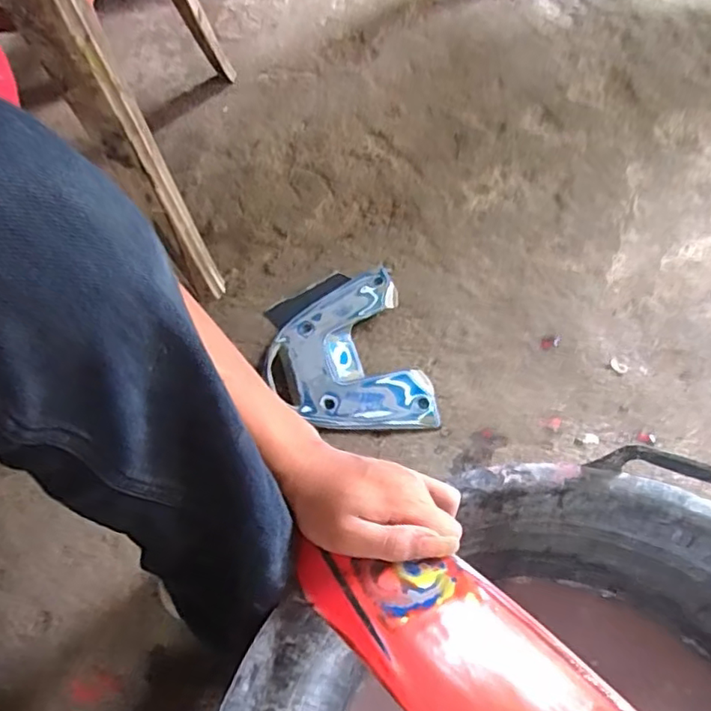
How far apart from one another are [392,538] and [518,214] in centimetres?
57.9

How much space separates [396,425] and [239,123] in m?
0.563

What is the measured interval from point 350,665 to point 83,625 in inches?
11.23

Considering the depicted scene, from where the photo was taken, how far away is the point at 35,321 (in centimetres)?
19.7

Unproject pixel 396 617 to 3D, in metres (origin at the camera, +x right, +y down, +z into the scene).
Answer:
(0.025, 0.156, 0.348)

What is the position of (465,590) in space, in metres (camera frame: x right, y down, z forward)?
(0.067, 0.141, 0.350)

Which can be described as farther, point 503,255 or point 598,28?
point 598,28

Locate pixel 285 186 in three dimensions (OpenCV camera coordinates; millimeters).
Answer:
(-97, -236, 857)

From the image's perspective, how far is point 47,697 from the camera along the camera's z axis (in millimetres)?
548

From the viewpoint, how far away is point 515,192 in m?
0.832

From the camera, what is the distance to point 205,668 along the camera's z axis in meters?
0.554

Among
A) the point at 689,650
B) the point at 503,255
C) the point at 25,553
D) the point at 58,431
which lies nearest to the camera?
the point at 58,431

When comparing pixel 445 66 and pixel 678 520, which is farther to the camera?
pixel 445 66

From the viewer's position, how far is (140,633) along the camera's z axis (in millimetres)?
577

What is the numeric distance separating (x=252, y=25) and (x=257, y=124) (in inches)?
10.84

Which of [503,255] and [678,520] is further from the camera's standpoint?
[503,255]

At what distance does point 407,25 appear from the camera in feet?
3.510

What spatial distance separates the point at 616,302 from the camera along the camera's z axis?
2.392 ft

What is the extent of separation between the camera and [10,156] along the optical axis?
0.612 feet

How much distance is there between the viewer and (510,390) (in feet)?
2.211

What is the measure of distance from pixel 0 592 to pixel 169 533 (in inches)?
13.48

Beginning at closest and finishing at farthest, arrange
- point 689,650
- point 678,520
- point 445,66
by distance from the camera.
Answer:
point 678,520 < point 689,650 < point 445,66

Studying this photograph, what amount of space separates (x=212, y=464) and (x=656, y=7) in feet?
3.898
